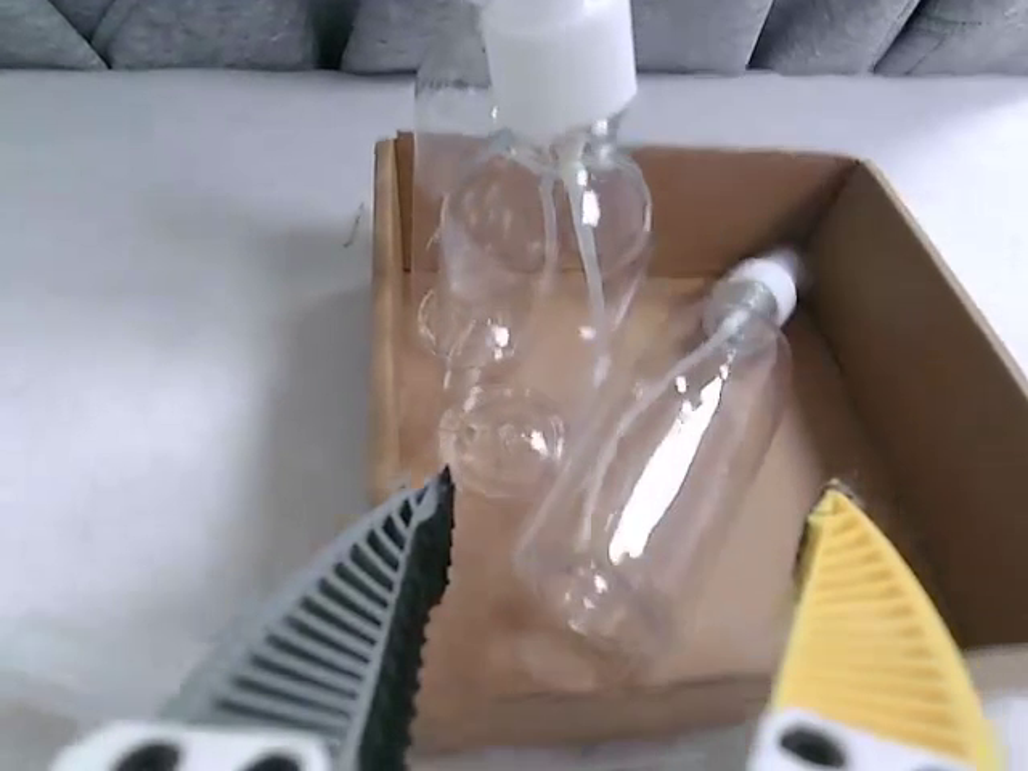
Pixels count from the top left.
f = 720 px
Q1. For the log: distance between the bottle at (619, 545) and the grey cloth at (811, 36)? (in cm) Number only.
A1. 31

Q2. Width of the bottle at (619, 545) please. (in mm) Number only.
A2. 50

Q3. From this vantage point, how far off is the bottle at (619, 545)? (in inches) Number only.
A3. 7

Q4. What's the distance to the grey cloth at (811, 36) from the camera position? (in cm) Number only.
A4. 37

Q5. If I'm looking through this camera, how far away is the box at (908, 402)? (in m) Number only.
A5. 0.21

